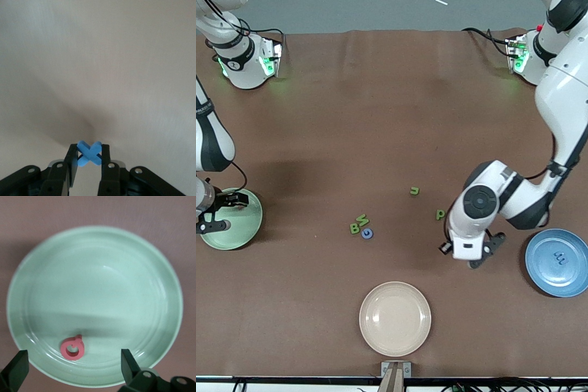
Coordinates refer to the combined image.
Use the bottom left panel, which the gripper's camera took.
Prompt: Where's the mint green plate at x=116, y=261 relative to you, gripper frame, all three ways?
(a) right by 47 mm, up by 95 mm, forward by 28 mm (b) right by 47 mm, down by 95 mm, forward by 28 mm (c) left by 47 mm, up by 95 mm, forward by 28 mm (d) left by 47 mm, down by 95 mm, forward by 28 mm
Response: a

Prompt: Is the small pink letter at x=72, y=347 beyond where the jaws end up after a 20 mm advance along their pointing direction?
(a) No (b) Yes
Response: b

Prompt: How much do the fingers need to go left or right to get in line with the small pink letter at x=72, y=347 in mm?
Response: Left by 5 mm.

